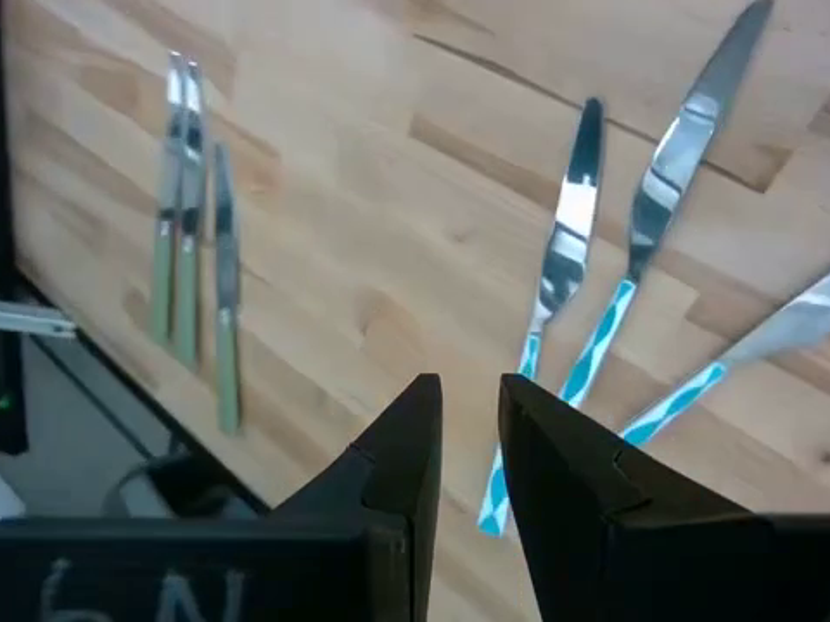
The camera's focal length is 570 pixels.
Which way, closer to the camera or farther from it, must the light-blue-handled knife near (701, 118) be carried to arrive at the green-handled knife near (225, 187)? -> farther
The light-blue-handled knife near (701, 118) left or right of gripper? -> right
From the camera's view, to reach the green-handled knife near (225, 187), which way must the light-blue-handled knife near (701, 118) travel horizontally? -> left
